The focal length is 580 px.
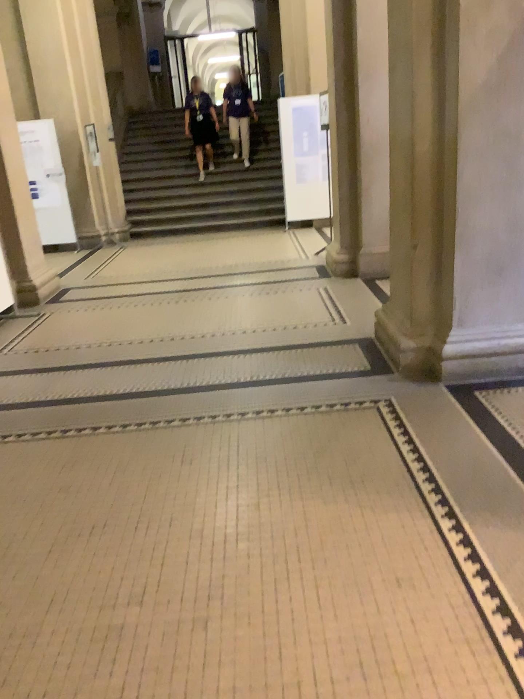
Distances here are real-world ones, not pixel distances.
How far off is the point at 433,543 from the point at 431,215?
1923 mm

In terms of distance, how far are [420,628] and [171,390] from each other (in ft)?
7.00

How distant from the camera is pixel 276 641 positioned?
1704 mm

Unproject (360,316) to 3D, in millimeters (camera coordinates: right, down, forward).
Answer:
(790, -199, 4641)

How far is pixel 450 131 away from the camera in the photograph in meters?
3.07

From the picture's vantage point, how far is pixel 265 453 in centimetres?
274

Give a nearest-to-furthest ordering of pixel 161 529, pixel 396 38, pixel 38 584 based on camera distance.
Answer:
pixel 38 584, pixel 161 529, pixel 396 38

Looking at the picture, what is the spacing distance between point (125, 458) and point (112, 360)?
142cm

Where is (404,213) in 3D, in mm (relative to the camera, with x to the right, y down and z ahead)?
(868, -781, 3543)

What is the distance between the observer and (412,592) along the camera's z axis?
6.01 ft

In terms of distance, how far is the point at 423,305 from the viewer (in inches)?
136

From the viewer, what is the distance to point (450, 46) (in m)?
2.90

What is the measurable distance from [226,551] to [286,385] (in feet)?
4.79

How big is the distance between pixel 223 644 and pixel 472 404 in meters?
1.88

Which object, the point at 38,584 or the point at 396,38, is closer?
the point at 38,584

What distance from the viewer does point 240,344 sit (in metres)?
4.20

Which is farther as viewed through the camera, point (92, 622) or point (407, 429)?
point (407, 429)

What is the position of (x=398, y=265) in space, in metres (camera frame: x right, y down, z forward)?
(0.89, -0.49, 3.76)

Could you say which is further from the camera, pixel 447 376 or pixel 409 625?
pixel 447 376

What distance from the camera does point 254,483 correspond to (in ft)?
8.22

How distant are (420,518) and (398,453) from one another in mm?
480

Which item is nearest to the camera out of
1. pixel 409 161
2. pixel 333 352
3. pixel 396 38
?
pixel 396 38

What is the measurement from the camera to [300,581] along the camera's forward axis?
192cm
